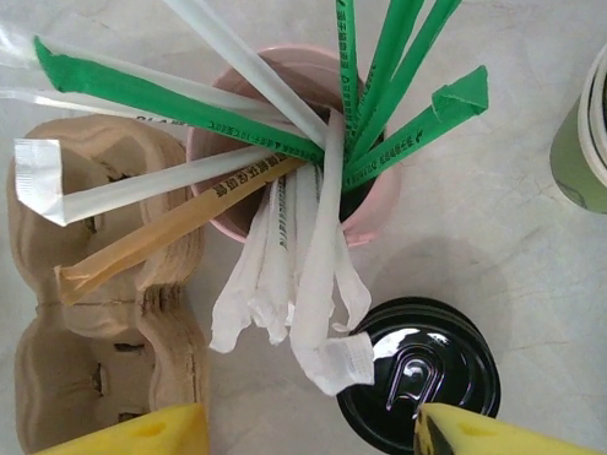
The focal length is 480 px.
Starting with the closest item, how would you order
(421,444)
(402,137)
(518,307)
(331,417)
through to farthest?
(421,444)
(402,137)
(518,307)
(331,417)

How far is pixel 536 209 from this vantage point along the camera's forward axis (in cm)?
29.7

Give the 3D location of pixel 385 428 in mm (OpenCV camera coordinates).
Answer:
(49, 119, 279)

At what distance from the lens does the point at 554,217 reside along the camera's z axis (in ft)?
0.965

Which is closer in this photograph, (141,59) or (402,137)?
(402,137)

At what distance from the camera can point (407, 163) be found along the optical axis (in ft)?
1.042

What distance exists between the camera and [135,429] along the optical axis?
7.7 centimetres

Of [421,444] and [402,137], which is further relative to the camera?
[402,137]

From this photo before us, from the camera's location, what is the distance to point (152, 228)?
0.657 feet

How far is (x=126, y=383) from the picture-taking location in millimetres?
308

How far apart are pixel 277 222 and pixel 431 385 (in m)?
0.152

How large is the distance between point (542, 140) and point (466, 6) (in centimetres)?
10.0

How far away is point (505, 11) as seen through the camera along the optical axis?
0.310 m

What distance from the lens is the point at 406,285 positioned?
313 mm

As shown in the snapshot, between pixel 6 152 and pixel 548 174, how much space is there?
409 millimetres

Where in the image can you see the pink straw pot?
[373, 220]

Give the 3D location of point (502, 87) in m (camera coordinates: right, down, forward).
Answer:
(0.126, -0.088, 0.307)

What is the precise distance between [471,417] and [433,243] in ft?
0.778
